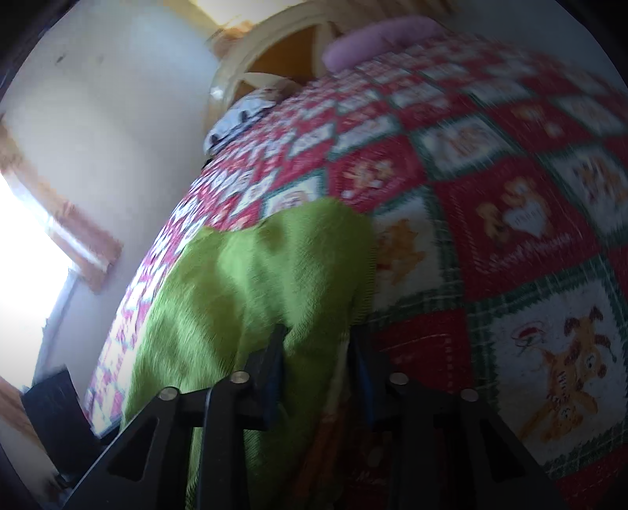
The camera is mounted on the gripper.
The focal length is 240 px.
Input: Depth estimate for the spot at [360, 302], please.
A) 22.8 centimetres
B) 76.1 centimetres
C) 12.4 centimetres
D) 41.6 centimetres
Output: C
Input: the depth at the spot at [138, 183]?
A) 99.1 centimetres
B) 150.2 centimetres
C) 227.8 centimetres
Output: B
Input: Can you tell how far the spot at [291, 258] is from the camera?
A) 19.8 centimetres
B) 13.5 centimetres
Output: B
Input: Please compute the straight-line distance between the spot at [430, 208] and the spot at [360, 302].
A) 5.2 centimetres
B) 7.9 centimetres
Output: B
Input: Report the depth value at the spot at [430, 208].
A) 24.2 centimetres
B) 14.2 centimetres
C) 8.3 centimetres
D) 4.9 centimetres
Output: B
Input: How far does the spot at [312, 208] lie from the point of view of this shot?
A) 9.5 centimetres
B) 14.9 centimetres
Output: B
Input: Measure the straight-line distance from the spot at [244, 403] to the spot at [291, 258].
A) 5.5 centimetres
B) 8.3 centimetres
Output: B
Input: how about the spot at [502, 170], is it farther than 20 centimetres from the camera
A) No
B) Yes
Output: A
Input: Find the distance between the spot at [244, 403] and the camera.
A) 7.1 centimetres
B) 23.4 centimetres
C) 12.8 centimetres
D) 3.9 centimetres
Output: A
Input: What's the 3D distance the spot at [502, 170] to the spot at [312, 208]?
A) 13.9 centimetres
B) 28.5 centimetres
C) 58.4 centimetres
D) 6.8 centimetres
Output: A
